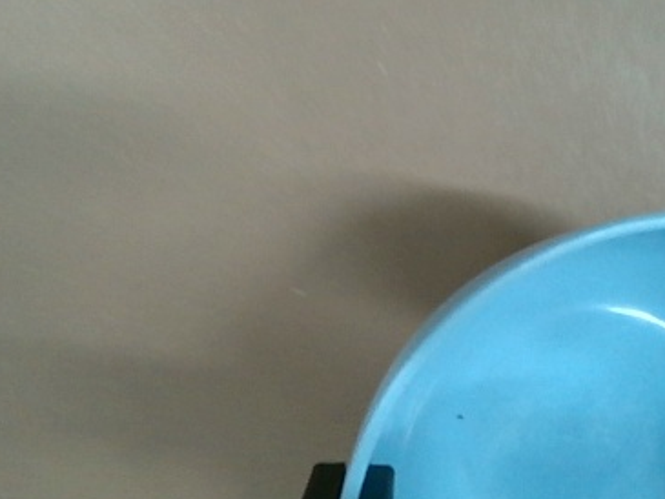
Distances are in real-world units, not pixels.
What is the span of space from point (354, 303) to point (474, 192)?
4.9 cm

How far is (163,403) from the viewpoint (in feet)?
0.723

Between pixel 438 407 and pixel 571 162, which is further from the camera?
pixel 571 162

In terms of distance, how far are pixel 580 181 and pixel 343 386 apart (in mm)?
95

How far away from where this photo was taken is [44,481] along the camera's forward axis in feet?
0.742

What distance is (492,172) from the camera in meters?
0.205

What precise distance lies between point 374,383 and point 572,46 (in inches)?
4.56

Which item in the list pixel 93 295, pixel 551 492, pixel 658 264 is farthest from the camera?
pixel 93 295

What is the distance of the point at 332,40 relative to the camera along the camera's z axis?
0.198 m

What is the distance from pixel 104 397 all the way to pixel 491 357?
0.390 feet

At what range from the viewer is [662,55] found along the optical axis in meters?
0.197

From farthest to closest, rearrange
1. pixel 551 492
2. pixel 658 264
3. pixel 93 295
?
pixel 93 295 > pixel 551 492 > pixel 658 264

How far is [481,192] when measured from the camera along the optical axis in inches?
8.11

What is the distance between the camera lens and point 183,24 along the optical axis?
0.649 ft

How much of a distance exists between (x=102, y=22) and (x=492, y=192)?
4.65 inches

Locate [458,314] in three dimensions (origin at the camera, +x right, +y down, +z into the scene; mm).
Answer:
(25, 13, 140)

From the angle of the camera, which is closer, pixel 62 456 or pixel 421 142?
pixel 421 142

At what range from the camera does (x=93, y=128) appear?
20.4cm

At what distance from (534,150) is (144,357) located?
0.432 ft

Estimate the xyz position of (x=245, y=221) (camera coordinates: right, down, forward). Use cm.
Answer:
(-2.5, -0.8, 20.9)

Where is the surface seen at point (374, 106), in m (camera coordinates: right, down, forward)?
(0.012, -0.040, 0.201)

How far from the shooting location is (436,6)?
0.196 meters

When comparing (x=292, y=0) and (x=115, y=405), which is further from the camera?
(x=115, y=405)
